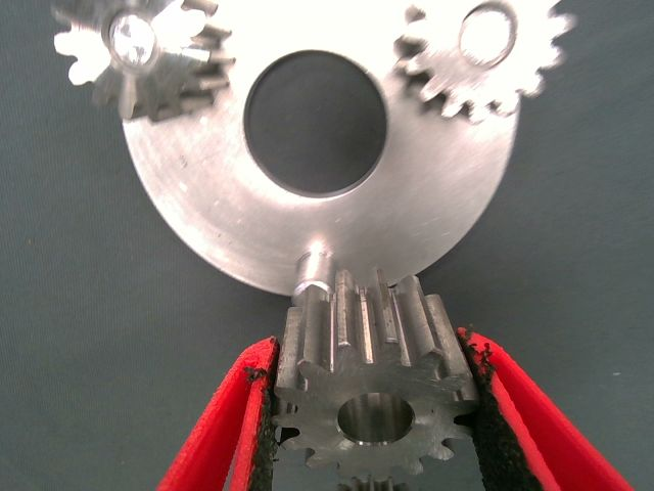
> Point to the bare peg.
311,268
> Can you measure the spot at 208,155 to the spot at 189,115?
1.6 cm
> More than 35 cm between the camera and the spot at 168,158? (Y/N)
N
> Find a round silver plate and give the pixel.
205,204
